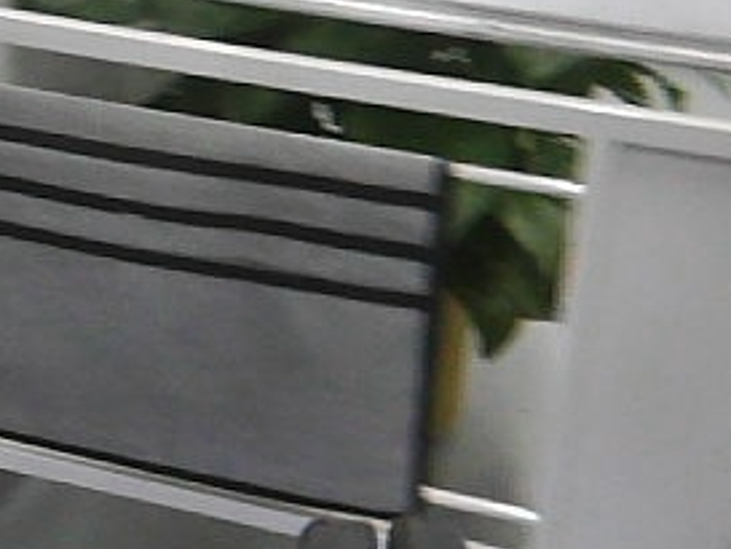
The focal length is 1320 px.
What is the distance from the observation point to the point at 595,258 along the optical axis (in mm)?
894

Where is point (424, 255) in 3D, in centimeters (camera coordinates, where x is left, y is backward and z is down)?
(-4.1, -91.9, -1.3)

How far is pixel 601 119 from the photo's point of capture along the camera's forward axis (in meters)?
0.83

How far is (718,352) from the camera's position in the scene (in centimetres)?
89.7

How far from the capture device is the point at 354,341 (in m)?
0.89

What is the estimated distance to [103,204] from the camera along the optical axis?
0.92 metres

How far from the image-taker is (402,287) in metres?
0.86

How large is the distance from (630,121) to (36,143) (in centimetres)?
40.4

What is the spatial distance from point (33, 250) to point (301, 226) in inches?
7.52

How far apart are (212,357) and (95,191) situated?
14.1 centimetres

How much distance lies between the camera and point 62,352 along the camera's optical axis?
0.97 meters

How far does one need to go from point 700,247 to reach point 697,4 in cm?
16.0

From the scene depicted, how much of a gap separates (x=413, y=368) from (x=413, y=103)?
0.18 metres

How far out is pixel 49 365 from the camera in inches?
38.70

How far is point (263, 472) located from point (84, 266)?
19.5 centimetres

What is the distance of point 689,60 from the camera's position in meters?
0.81

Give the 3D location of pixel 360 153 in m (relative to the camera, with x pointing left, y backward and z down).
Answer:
(0.004, -0.881, -0.080)

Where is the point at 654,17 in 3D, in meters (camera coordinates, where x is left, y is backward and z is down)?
(-0.179, -0.825, -0.160)

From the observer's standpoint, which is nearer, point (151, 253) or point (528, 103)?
point (528, 103)
